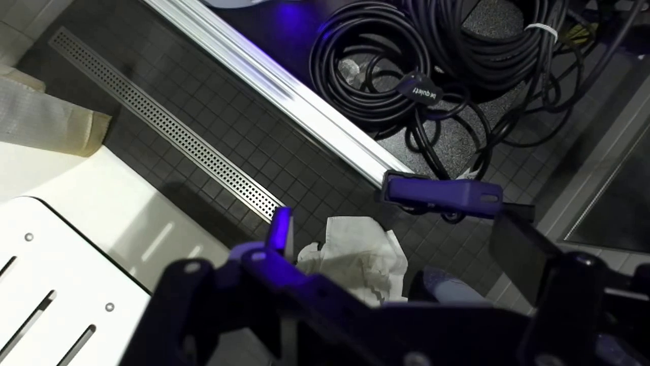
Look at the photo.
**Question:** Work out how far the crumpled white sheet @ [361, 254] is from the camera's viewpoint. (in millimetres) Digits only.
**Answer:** 1087

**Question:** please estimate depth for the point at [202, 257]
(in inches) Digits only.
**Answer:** 43.1

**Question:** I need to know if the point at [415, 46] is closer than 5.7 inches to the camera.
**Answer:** No

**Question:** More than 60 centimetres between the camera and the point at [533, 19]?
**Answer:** No

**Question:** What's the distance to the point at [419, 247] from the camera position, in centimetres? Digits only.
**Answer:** 112.9

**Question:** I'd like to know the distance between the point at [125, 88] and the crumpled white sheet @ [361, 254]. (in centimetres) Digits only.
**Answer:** 86.3

